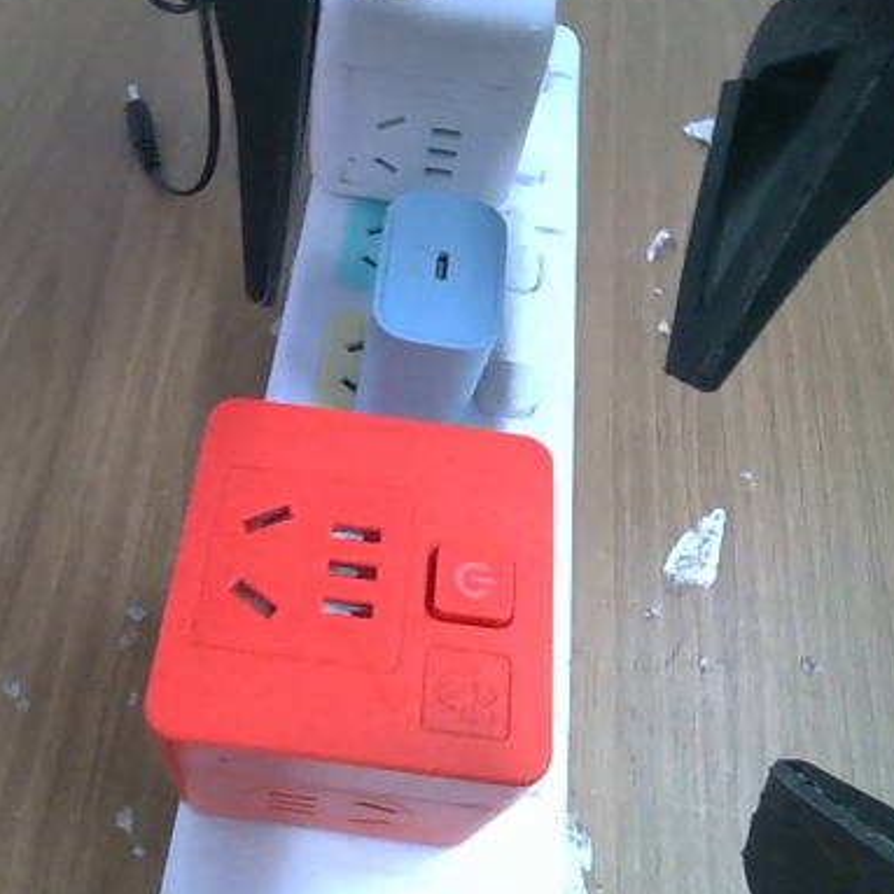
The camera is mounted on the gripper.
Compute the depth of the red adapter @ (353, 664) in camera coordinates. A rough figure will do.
13 cm, roughly.
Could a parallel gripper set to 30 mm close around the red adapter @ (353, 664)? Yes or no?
no
